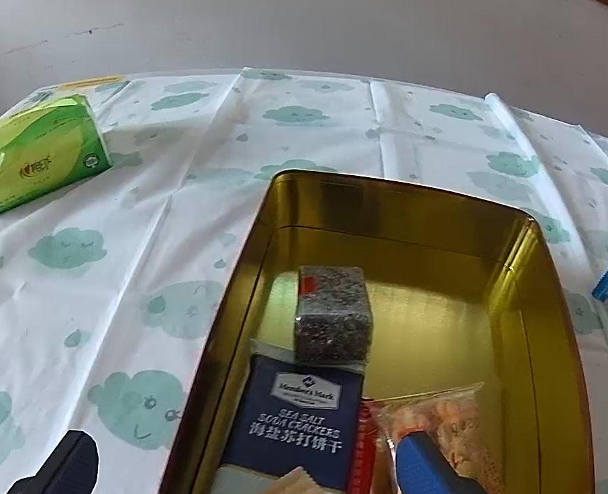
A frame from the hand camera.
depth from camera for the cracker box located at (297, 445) I'd estimate 6.0 inches.
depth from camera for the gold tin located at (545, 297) I'd estimate 8.4 inches.
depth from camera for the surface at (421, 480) I'd estimate 3.5 inches.
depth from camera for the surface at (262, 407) I'd estimate 6.5 inches.
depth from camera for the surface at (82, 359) I'd estimate 8.3 inches.
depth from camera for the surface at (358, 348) I'd estimate 7.3 inches.
